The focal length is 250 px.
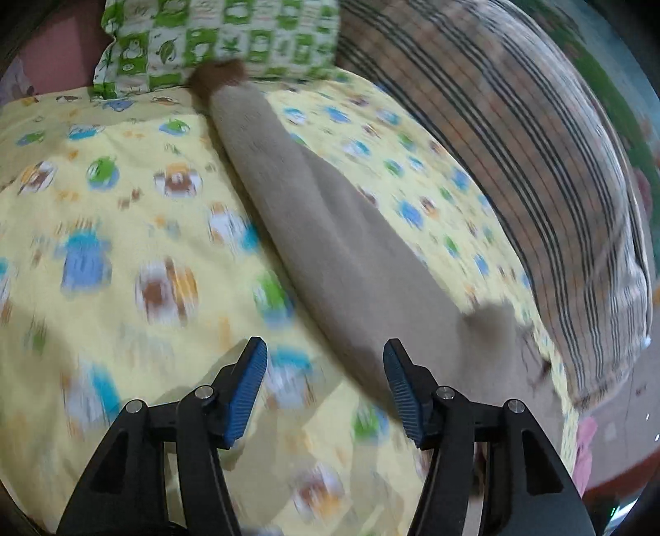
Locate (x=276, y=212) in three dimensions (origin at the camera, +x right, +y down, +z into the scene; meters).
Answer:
(-0.028, -0.036, 0.141)

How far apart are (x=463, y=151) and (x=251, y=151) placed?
35.5cm

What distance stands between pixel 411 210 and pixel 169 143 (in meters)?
0.25

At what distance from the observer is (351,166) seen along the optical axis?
0.825 feet

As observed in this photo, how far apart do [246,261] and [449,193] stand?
308 mm

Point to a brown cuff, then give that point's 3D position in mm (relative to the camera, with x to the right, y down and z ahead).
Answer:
(218, 76), at (-96, -179, 161)

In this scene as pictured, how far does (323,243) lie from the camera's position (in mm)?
145

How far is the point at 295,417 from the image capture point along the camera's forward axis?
112 mm

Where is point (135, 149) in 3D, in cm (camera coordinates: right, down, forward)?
(-13.0, -8.7, 12.2)

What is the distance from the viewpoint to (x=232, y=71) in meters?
0.17

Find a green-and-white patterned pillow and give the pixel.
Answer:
(215, 37)

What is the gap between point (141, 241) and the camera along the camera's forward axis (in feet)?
0.35

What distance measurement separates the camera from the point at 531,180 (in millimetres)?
300

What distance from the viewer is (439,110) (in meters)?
0.31

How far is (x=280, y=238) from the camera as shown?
0.14m

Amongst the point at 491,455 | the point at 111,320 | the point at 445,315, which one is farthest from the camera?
the point at 445,315

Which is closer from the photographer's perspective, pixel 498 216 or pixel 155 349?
pixel 155 349

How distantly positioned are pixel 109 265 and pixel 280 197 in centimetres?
10.3

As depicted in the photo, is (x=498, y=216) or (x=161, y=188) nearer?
(x=161, y=188)
